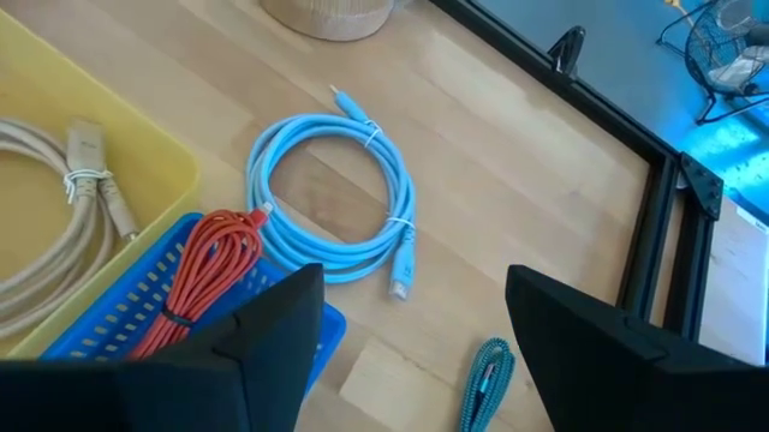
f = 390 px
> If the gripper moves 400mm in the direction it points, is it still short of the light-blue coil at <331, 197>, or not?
no
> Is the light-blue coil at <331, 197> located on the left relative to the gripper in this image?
yes
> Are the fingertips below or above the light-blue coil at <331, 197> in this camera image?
below
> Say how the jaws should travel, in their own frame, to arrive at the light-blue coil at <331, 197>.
left: 53mm, then down: 42mm, then forward: 204mm
